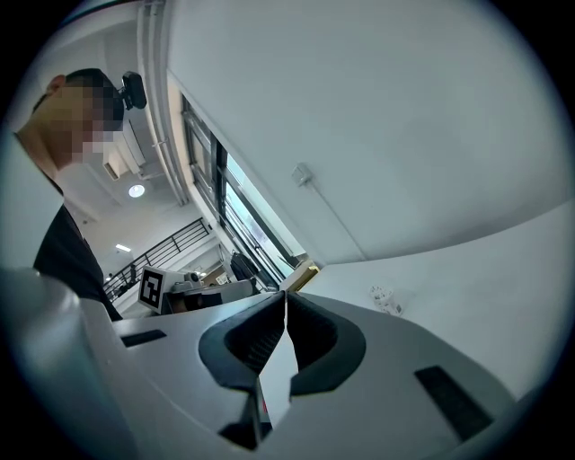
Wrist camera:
(1) Depth to the container at (385, 299), please.
a) 0.8 feet b) 1.2 feet
Solution: a) 0.8 feet
(2) Which one is closer to the lens, the point at (301, 224) or the point at (178, 137), in this image?
a) the point at (178, 137) b) the point at (301, 224)
Solution: b) the point at (301, 224)
(3) Which is further off, the point at (177, 238) or the point at (298, 256)?
a) the point at (177, 238) b) the point at (298, 256)
Solution: a) the point at (177, 238)
(4) In terms of distance from the camera, does the point at (168, 204) exceed the point at (170, 155)?
a) Yes b) No
Solution: a) Yes
(5) The point at (298, 256) from the container at (385, 299), distance?
a) 16.2 feet b) 5.3 feet c) 9.2 feet
Solution: b) 5.3 feet
